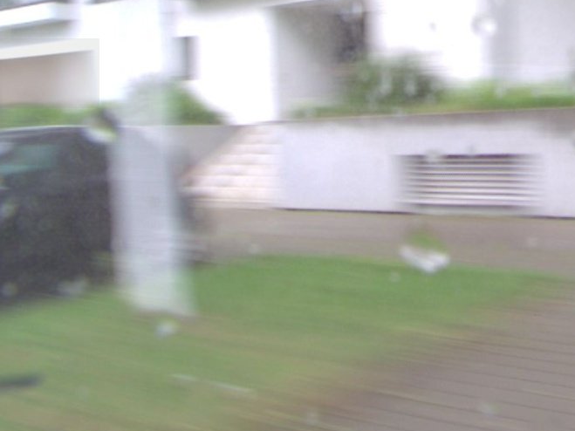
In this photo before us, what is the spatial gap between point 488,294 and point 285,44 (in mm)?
11883

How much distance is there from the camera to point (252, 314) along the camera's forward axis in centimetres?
618

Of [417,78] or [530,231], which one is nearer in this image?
[530,231]

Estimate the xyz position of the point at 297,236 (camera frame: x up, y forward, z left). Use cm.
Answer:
(-25, 1082, -16)

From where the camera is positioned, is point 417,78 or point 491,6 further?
point 491,6

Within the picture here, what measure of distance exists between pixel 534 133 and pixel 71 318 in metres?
5.89

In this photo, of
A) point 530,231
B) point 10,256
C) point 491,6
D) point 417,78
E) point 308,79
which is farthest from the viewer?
point 308,79

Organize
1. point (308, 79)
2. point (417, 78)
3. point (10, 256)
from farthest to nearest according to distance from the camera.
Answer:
1. point (308, 79)
2. point (417, 78)
3. point (10, 256)

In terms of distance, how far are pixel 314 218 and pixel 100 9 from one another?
420 inches

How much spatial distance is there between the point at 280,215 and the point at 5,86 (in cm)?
1310

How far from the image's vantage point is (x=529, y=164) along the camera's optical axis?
1033cm

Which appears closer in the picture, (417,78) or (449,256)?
(449,256)

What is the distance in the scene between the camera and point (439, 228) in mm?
10606

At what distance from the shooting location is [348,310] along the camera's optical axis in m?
6.21

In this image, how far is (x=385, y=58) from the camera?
15115mm

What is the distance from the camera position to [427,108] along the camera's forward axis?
12.1 metres

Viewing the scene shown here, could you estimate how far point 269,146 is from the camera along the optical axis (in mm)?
16061

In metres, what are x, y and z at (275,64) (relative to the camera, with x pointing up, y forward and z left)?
(2.86, 17.31, 0.20)

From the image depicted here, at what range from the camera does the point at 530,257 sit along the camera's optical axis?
7.86 meters

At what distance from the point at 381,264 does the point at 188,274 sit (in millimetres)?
2004

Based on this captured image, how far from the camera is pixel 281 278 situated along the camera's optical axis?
772 cm

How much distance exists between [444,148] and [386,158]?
1.04 metres

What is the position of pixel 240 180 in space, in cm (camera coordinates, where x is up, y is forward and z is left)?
(59, 1526, 74)
